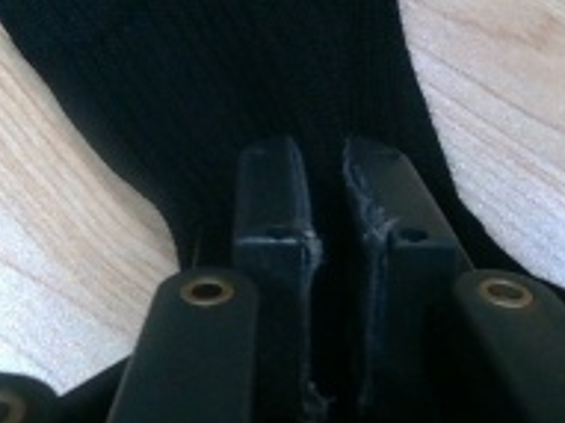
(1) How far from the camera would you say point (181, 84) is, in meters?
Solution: 0.097 m.
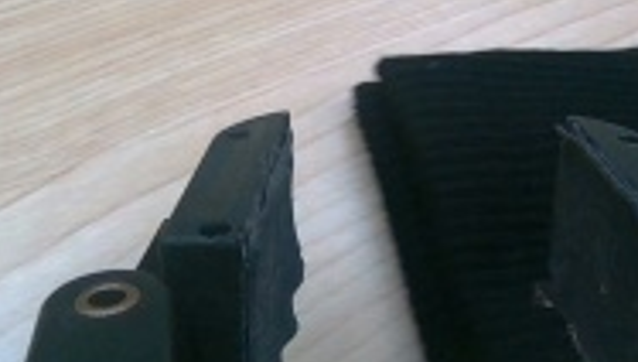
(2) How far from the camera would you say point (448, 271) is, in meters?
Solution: 0.144 m.
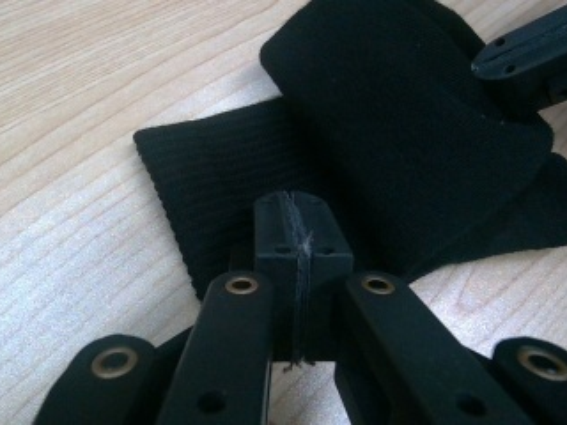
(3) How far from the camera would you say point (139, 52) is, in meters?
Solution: 0.139 m.
